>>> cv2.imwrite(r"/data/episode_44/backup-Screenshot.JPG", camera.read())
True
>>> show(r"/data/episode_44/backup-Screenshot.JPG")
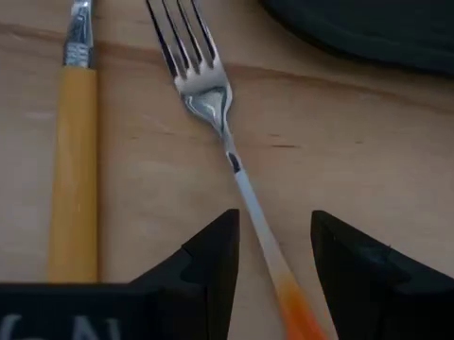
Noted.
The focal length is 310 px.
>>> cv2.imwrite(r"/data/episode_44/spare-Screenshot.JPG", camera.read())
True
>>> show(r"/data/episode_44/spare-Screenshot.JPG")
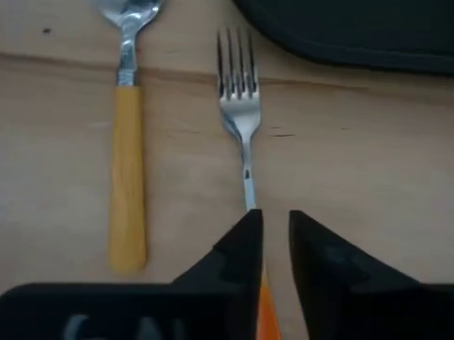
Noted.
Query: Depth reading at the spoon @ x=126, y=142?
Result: 156 mm
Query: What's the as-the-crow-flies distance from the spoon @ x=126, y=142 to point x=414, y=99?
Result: 155 mm
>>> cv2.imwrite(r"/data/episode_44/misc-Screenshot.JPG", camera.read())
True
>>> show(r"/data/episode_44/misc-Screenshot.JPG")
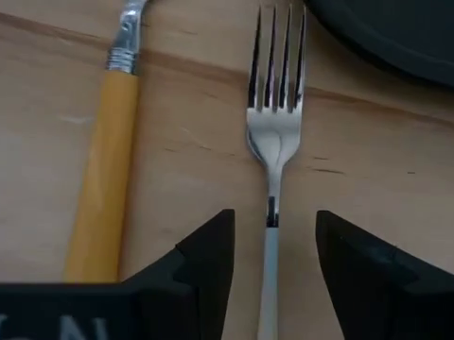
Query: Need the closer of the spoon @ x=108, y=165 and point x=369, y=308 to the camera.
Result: point x=369, y=308
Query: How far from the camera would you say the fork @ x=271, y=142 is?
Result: 111 mm
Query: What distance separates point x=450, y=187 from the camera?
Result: 111 mm
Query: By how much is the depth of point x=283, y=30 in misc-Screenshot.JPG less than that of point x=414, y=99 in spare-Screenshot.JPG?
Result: 43 mm
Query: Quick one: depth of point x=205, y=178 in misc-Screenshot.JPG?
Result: 115 mm
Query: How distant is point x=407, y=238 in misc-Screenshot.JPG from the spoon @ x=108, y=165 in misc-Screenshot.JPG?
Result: 113 mm
